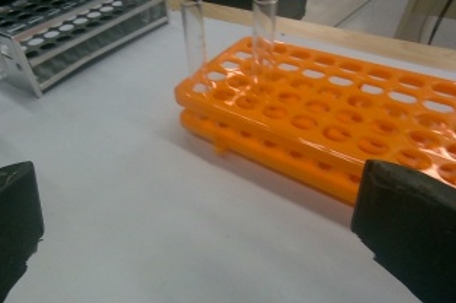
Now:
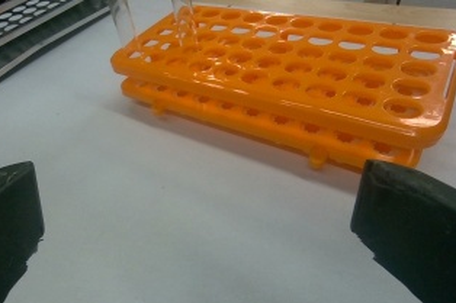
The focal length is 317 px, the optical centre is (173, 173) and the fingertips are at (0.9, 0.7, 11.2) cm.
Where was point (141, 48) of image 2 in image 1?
[207, 81]
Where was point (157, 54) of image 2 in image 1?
[224, 90]
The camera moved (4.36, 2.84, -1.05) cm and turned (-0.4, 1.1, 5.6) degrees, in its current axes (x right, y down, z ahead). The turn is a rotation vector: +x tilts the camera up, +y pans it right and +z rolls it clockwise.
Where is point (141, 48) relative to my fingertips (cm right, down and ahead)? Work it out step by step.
Match in image 1: (207, 81)
Lens distortion: small
Without the rotation = (207, 81) rotated by (0.4, -1.1, -5.6) degrees = (192, 76)
Parallax in x = 192 − 141 = 51 px
Pixels from centre = 192 − 173 = 19 px
Depth = (focal length × move right − pixels from centre × move ahead) / parallax = (317 × 4.36 − 19 × (-1.05)) / 51 = (1382.12 − (-19.95)) / 51 = 1402.07 / 51 = 27.5 cm
Right of the camera = (x − centre x) × depth / focal length = (141 − 173) × 27.5 / 317 = -2.8 cm
Down from the camera = (y − centre y) × depth / focal length = (48 − 173) × 27.5 / 317 = -10.8 cm
Offset = (right, down, depth) − fingertips = (-2.8, -10.8, 27.5) − (0.9, 0.7, 11.2) = (-3.7, -11.5, 16.3) cm
Between the fingers? no
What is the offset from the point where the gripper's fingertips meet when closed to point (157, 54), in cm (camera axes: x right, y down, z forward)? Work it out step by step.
Match in image 1: (224, 90)
Lens distortion: small
Without the rotation = (224, 90) rotated by (0.4, -1.1, -5.6) degrees = (209, 84)
Parallax in x = 209 − 157 = 52 px
Pixels from centre = 209 − 173 = 36 px
Depth = (focal length × move right − pixels from centre × move ahead) / parallax = (317 × 4.36 − 36 × (-1.05)) / 52 = (1382.12 − (-37.8)) / 52 = 1419.92 / 52 = 27.3 cm
Right of the camera ≈ -1.4 cm
Down from the camera ≈ -10.4 cm
Offset = (right, down, depth) − fingertips = (-1.4, -10.4, 27.3) − (0.9, 0.7, 11.2) = (-2.3, -11.1, 16.1) cm
Between the fingers? no
